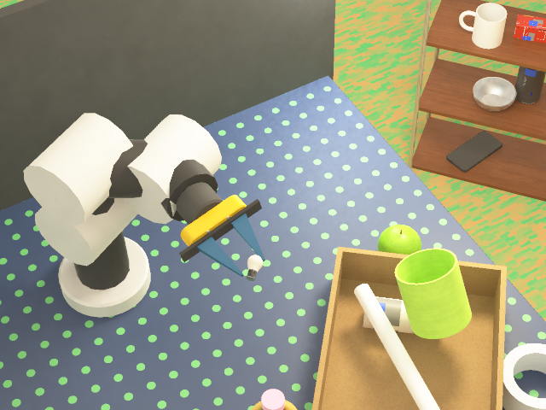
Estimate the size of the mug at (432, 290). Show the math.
Physical span ≈ 13.2 cm
Edges: (421, 250), (445, 336)
Span in pixels = sqrt((445 - 421)^2 + (336 - 250)^2) = 89 px
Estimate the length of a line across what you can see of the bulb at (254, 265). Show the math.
Physical span ≈ 3.3 cm
Edges: (254, 280), (255, 256)
Span in pixels = sqrt((255 - 254)^2 + (280 - 256)^2) = 24 px
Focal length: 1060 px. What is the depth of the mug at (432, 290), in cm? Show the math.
Distance = focal length * physical span / span in pixels = 1060 * 13.2 / 89 = 157.2 cm
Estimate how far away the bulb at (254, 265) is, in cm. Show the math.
Distance = focal length * physical span / span in pixels = 1060 * 3.3 / 24 = 145.8 cm
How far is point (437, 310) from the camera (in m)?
1.501
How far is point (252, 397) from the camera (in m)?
1.569
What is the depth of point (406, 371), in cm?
150.9
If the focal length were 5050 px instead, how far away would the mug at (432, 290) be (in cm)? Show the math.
Distance = focal length * physical span / span in pixels = 5050 * 13.2 / 89 = 749.0 cm
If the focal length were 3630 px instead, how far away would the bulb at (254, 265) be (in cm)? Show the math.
Distance = focal length * physical span / span in pixels = 3630 * 3.3 / 24 = 499.1 cm
